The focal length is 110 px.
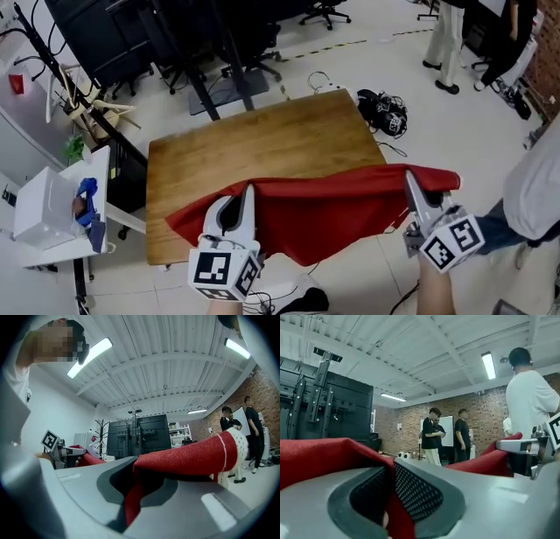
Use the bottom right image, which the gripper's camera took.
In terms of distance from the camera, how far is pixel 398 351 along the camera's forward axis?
1979 mm

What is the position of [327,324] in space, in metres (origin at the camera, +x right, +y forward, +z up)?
(-1.406, 0.906, 1.653)

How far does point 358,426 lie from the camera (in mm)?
892

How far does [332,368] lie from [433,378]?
115.57 inches

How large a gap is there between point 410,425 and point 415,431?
1.193ft

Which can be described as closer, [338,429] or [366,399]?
[338,429]

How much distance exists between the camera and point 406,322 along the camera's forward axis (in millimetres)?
1302

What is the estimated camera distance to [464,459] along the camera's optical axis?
107.30 inches

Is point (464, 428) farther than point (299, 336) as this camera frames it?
Yes

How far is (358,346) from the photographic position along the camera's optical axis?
1.623m

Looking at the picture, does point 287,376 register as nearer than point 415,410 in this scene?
Yes

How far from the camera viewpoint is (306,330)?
789 millimetres

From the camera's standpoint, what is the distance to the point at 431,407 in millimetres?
4186

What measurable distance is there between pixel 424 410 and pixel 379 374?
7.194ft

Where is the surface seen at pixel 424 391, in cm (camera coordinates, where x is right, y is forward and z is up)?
(22.2, 428.0, 135.8)

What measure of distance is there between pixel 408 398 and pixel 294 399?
456.2 cm

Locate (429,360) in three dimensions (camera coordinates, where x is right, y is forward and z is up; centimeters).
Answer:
(30.5, 241.1, 154.9)

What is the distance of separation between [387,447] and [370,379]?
10.728ft

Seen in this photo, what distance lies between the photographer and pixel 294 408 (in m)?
0.388

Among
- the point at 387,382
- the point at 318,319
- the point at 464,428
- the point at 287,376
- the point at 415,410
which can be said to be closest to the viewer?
the point at 287,376

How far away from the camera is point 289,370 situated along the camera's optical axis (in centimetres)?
37.3

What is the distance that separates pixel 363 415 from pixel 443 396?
3420 millimetres

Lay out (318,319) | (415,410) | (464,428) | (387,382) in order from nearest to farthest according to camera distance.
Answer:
(318,319), (464,428), (387,382), (415,410)
